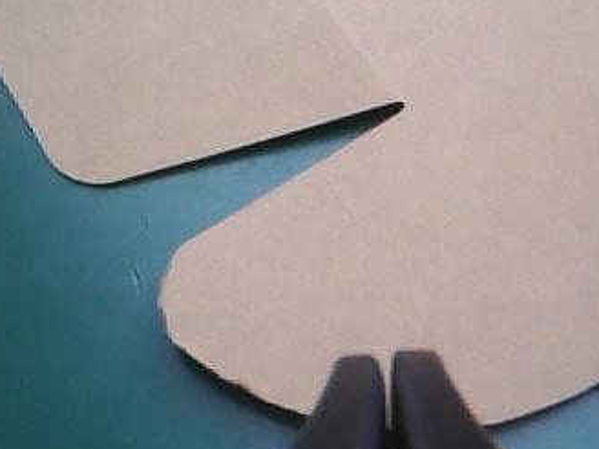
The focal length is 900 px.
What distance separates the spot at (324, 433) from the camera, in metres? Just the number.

0.095

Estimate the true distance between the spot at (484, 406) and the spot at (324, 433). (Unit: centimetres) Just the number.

14.2

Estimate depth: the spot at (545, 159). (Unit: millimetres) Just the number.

255

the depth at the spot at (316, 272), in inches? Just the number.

9.7

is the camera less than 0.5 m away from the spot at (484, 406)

yes

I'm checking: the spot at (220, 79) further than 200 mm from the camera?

yes

